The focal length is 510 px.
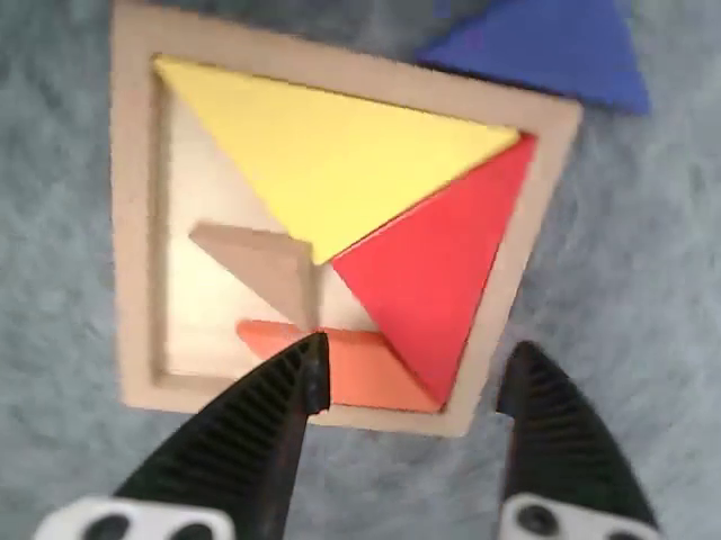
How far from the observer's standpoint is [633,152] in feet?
0.52

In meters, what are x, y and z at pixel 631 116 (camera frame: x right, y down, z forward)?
(0.083, -0.045, 0.155)

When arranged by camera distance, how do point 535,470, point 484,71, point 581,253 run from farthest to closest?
1. point 581,253
2. point 484,71
3. point 535,470

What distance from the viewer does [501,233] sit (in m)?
0.15

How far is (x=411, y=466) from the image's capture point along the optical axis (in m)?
0.21

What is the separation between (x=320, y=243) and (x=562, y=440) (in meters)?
0.09

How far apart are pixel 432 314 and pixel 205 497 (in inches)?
3.91

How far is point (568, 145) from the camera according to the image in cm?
14.3

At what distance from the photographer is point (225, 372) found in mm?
179

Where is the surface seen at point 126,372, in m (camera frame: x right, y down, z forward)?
(-0.075, 0.036, 0.168)

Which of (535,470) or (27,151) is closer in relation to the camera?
(535,470)

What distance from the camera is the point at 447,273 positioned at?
158 millimetres

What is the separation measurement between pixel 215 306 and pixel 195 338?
1.4 cm

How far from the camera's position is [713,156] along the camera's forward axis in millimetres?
162

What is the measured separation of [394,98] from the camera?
0.443 feet

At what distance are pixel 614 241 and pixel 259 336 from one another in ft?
0.40

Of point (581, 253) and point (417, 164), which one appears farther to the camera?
point (581, 253)
